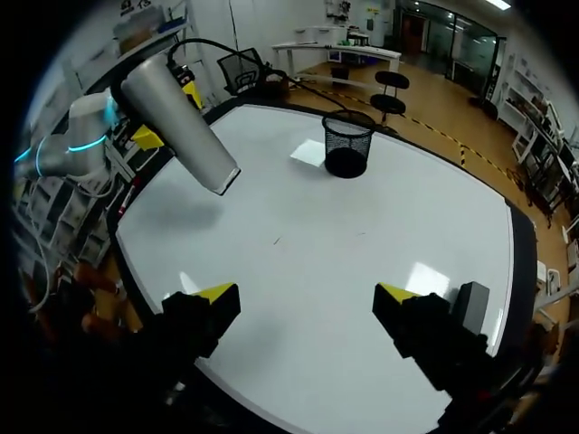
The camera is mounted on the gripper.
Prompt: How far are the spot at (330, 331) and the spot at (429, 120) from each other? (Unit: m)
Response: approximately 2.590 m

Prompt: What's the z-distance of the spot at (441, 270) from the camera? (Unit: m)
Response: approximately 0.227 m

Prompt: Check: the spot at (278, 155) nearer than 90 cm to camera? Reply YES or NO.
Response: YES

